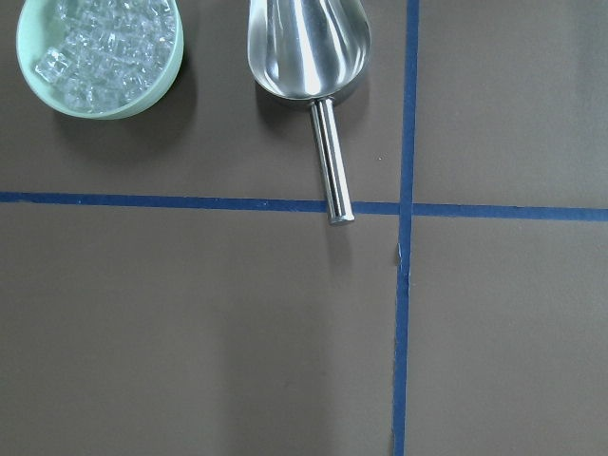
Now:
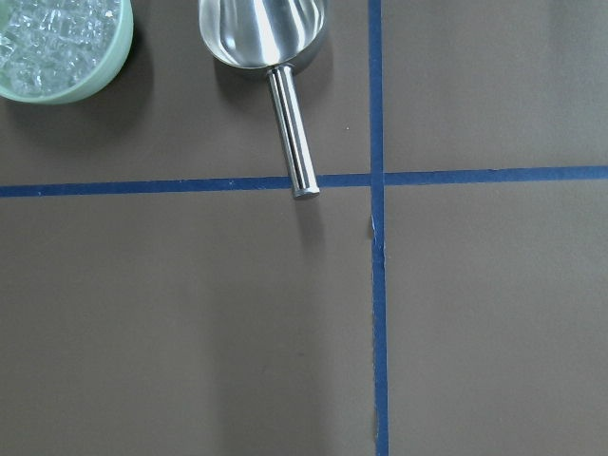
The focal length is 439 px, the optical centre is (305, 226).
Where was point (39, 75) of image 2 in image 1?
[91, 91]
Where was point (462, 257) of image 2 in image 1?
[483, 289]
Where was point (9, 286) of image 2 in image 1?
[43, 289]
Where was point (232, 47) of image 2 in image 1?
[276, 76]
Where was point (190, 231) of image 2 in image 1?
[222, 247]
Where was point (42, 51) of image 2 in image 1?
[95, 69]
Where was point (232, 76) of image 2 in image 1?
[273, 102]
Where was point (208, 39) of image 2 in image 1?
[255, 68]
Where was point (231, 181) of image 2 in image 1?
[265, 202]
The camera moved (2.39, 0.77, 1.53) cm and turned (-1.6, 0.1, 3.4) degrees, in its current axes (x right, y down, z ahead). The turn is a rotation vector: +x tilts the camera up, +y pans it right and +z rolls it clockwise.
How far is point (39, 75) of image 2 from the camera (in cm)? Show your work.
In image 1: (91, 91)
Lens distortion: small
Without the rotation = (91, 91) rotated by (1.6, -0.1, -3.4) degrees = (80, 90)
Parallax in x = 80 - 39 = 41 px
Pixels from centre = 80 - 305 = -225 px
Depth = (focal length · move right - pixels from centre · move ahead) / parallax = (439 · 2.39 - (-225) · 1.53) / 41 = (1049.21 - (-344.25)) / 41 = 1393.46 / 41 = 34.0 cm
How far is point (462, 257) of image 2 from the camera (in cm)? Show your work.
In image 1: (483, 289)
Lens distortion: small
Without the rotation = (483, 289) rotated by (1.6, -0.1, -3.4) degrees = (485, 266)
Parallax in x = 485 - 462 = 23 px
Pixels from centre = 485 - 305 = 180 px
Depth = (focal length · move right - pixels from centre · move ahead) / parallax = (439 · 2.39 - 180 · 1.53) / 23 = (1049.21 - 275.4) / 23 = 773.81 / 23 = 33.6 cm
